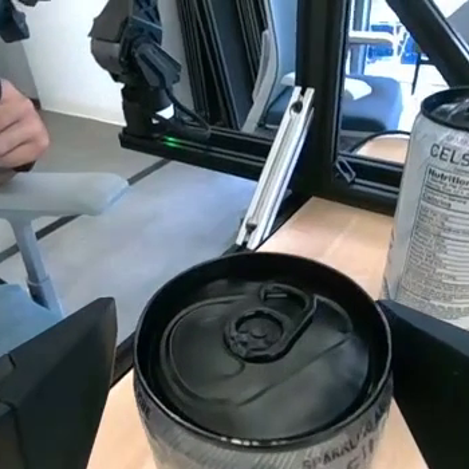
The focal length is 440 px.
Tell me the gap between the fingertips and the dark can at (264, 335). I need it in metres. 0.018
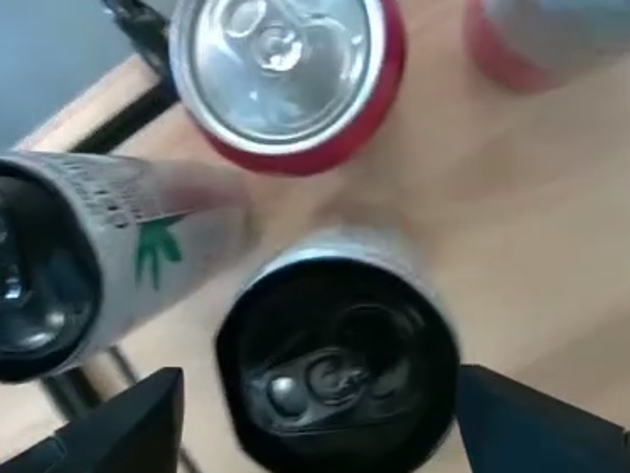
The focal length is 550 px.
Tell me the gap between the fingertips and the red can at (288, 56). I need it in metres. 0.082
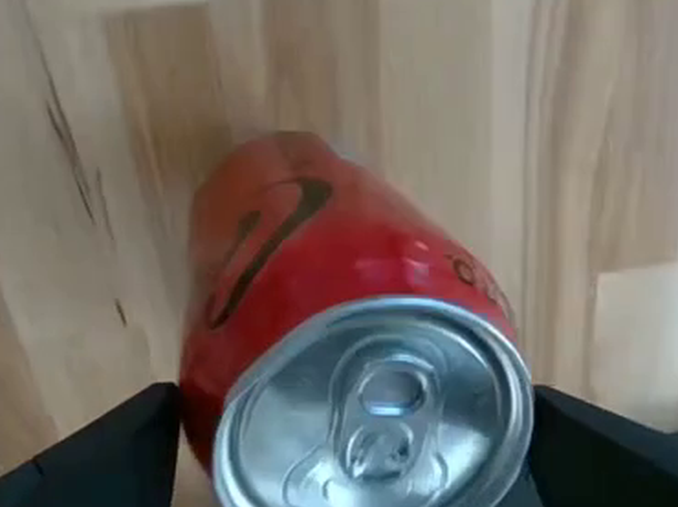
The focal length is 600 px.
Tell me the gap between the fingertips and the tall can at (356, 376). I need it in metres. 0.022
